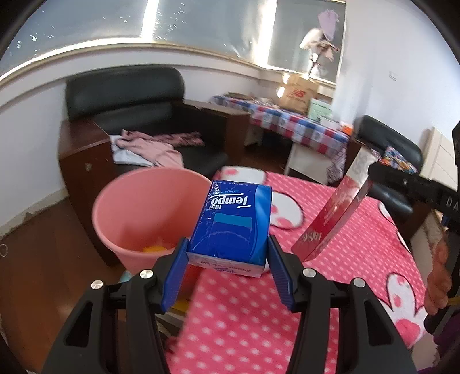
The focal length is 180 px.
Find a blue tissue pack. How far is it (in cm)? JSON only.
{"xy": [229, 238], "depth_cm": 11.5}
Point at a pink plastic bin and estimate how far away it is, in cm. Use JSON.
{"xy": [147, 204], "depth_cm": 36.3}
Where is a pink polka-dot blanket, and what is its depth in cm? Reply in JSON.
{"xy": [238, 327], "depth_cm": 15.9}
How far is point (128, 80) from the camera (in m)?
0.745
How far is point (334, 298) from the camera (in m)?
0.062
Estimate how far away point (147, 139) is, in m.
0.748
